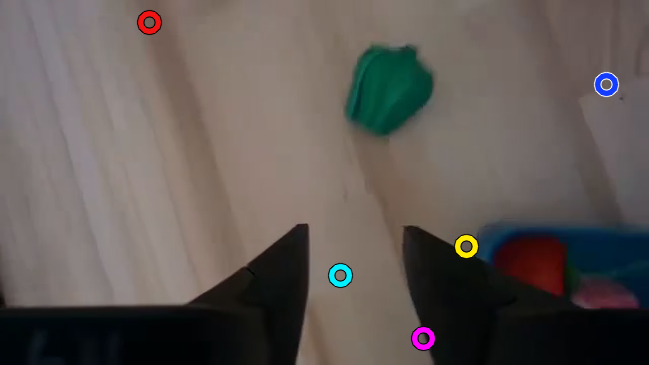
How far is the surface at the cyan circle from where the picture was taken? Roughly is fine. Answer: 10 in.
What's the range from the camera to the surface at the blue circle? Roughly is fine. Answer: 8 in.
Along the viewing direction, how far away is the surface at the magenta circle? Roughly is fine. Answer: 9 in.
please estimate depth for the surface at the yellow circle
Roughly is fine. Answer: 9 in.
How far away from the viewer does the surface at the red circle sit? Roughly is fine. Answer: 11 in.
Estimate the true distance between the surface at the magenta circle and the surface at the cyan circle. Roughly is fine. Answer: 3 in.
